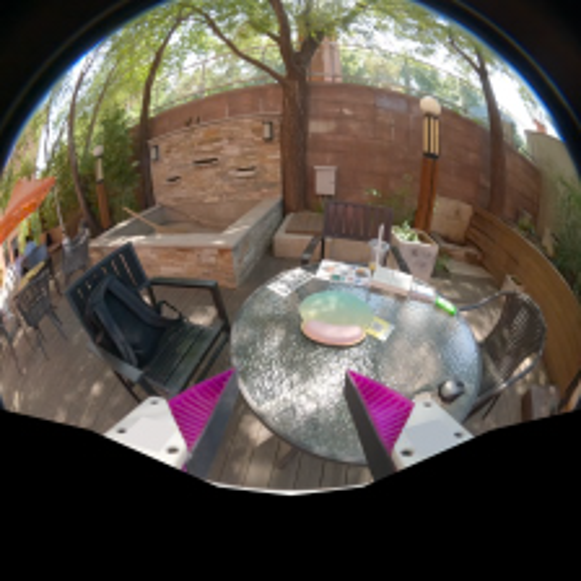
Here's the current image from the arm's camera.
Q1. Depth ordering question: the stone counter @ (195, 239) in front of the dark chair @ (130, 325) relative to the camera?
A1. no

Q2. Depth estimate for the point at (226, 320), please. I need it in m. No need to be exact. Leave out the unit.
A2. 1.1

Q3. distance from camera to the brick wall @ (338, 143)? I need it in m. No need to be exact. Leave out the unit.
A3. 2.9

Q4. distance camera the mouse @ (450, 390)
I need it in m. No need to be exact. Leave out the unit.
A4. 0.4

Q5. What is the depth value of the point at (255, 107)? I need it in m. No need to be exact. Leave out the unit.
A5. 2.6

